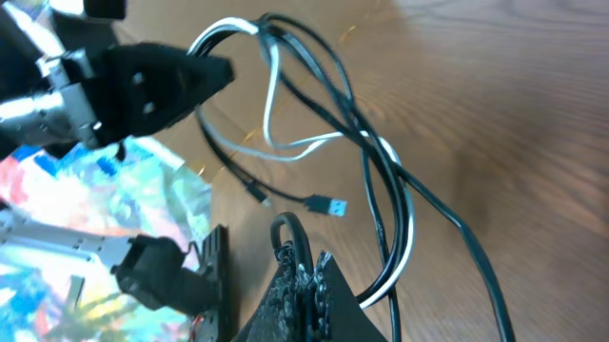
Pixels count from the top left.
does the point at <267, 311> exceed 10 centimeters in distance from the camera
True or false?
False
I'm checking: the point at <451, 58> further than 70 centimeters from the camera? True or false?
False
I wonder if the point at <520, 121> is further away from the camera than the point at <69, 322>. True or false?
False
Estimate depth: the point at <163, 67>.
21.5 centimeters
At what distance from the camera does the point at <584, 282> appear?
20.9 centimeters
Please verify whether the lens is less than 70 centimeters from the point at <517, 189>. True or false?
True
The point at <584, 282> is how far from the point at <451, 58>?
37.0 centimeters
